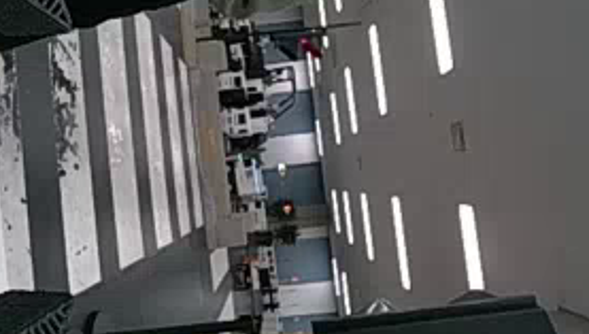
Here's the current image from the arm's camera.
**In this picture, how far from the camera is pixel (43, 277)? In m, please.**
Close to 1.996 metres.

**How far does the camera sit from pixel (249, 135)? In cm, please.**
That's 754.0 centimetres.

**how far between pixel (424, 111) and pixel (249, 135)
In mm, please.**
It's about 3294 millimetres.

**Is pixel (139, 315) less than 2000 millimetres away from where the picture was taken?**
no

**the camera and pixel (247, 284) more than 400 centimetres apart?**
yes

